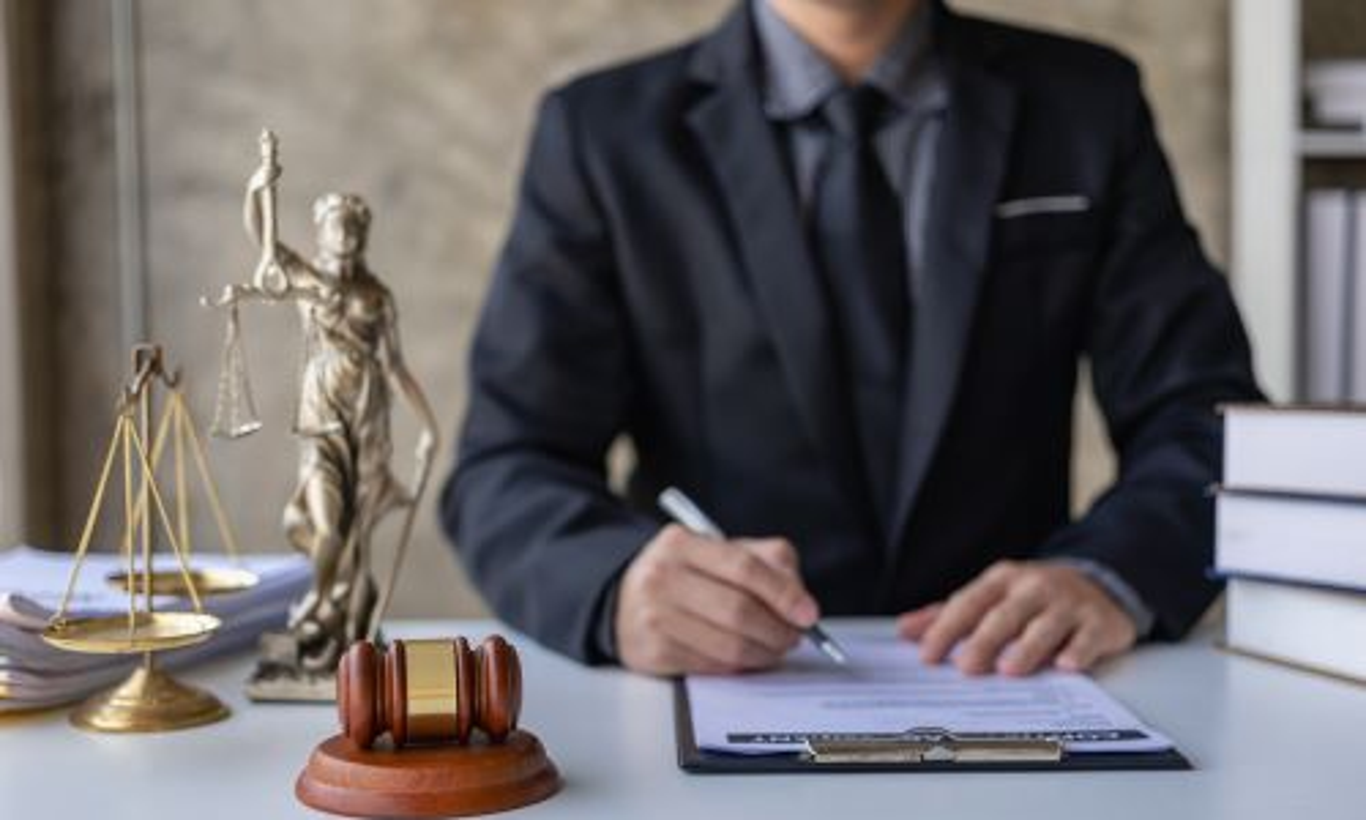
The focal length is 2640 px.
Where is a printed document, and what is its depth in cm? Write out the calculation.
Position in the image: (905, 706)
Edge pixels: (692, 695), (1167, 744)
Size in pixels = sqrt((1167 - 692)^2 + (744 - 695)^2) = 478 px
Physical size ≈ 22.7 cm
Distance = focal length * physical size / size in pixels = 2640 * 22.7 / 478 = 125.4 cm
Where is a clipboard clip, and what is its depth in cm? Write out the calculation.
Position in the image: (930, 750)
Edge pixels: (807, 750), (1061, 750)
Size in pixels = 1061 - 807 = 254 px
Physical size ≈ 11.0 cm
Distance = focal length * physical size / size in pixels = 2640 * 11.0 / 254 = 114.3 cm
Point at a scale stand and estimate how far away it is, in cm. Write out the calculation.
Position in the image: (140, 621)
Edge pixels: (135, 348), (143, 731)
Size in pixels = sqrt((143 - 135)^2 + (731 - 348)^2) = 383 px
Physical size ≈ 17.7 cm
Distance = focal length * physical size / size in pixels = 2640 * 17.7 / 383 = 122.0 cm
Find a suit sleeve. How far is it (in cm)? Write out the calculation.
Position in the image: (547, 411)
Edge pixels: (542, 640), (558, 94)
Size in pixels = sqrt((558 - 542)^2 + (640 - 94)^2) = 546 px
Physical size ≈ 35.4 cm
Distance = focal length * physical size / size in pixels = 2640 * 35.4 / 546 = 171.2 cm
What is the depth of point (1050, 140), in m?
1.87
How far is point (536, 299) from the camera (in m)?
1.76
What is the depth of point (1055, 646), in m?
1.38
